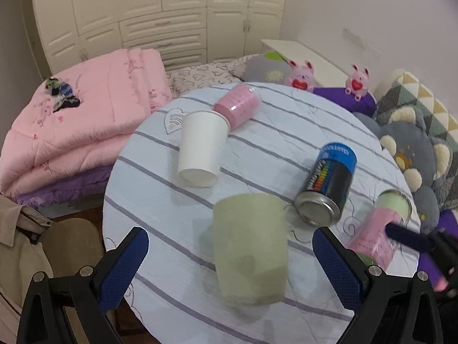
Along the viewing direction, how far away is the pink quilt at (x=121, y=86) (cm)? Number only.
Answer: 76.1
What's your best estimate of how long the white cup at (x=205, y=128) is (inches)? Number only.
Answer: 4.1
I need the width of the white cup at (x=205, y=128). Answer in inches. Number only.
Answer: 2.1
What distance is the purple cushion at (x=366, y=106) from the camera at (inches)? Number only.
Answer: 29.1
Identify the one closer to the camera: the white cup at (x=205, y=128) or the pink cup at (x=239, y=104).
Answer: white cup
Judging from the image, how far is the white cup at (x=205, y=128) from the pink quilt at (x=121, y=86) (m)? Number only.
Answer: 0.766
